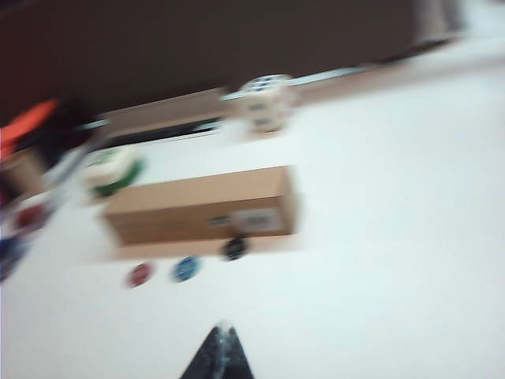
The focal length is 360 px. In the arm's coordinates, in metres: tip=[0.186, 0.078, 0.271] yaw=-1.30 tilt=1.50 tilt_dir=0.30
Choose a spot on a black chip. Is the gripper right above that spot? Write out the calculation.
Black chip: at (234, 249)
Spot straight below the gripper: below the image
Gap right in the image: about -0.113 m
Gap up in the image: about 0.287 m
Image right, in the arm's axes = (cos(yaw), sin(yaw)) = (cos(-1.30), sin(-1.30)) = (0.267, -0.964)
Image up, in the arm's axes = (-sin(yaw), cos(yaw)) = (0.964, 0.267)
Move = gap right * image right + gap up * image up = -0.113 * (0.267, -0.964) + 0.287 * (0.964, 0.267) = (0.246, 0.186) m
New position = tip + move = (0.186, 0.078) + (0.246, 0.186) = (0.432, 0.264) m
Length of the move = sqrt(0.246^2 + 0.186^2) = 0.308 m
Lined up (within 0.02 m)? 0.308 >= 0.02, so no
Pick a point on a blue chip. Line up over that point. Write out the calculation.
Blue chip: at (187, 269)
Spot straight below the gripper: below the image
Gap right in the image: about -0.181 m
Gap up in the image: about 0.269 m
Image right, in the arm's axes = (cos(yaw), sin(yaw)) = (cos(-1.30), sin(-1.30)) = (0.267, -0.964)
Image up, in the arm's axes = (-sin(yaw), cos(yaw)) = (0.964, 0.267)
Move = gap right * image right + gap up * image up = -0.181 * (0.267, -0.964) + 0.269 * (0.964, 0.267) = (0.211, 0.246) m
New position = tip + move = (0.186, 0.078) + (0.211, 0.246) = (0.397, 0.324) m
Length of the move = sqrt(0.211^2 + 0.246^2) = 0.324 m
Lined up to begin with (within 0.02 m)? 0.324 >= 0.02, so no
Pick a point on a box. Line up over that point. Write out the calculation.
Box: at (201, 204)
Spot straight below the gripper: below the image
Gap right in the image: about -0.136 m
Gap up in the image: about 0.313 m
Image right, in the arm's axes = (cos(yaw), sin(yaw)) = (cos(-1.30), sin(-1.30)) = (0.267, -0.964)
Image up, in the arm's axes = (-sin(yaw), cos(yaw)) = (0.964, 0.267)
Move = gap right * image right + gap up * image up = -0.136 * (0.267, -0.964) + 0.313 * (0.964, 0.267) = (0.265, 0.215) m
New position = tip + move = (0.186, 0.078) + (0.265, 0.215) = (0.451, 0.293) m
Length of the move = sqrt(0.265^2 + 0.215^2) = 0.341 m
Lined up to begin with (within 0.02 m)? 0.341 >= 0.02, so no
